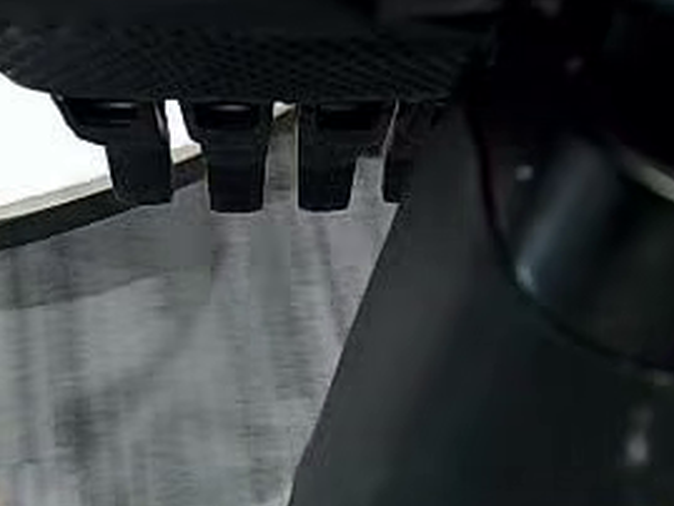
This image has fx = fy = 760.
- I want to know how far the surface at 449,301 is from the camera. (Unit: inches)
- 2.1 in
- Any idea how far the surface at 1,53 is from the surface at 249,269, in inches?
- 24.2 in
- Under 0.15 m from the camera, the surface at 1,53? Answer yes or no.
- yes
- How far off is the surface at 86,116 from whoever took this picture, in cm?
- 11.4 cm
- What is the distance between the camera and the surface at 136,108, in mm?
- 115 mm
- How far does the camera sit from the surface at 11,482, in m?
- 0.575 m
